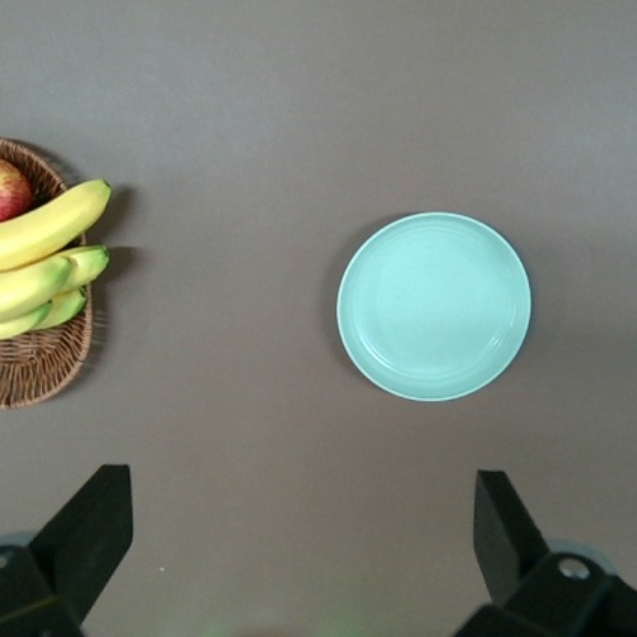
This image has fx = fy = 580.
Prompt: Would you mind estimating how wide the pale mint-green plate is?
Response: About 0.198 m.

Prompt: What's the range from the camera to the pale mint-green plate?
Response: Somewhere near 0.612 m.

